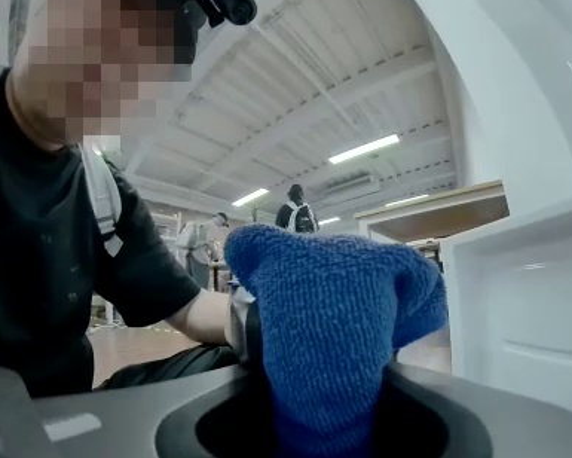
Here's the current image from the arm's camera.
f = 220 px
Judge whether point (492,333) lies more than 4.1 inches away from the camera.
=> yes
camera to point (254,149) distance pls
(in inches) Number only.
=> 152.9
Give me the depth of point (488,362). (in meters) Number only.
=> 0.223
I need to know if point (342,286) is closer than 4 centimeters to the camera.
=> no
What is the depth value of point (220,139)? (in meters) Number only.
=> 3.938
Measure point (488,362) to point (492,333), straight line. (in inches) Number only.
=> 2.0
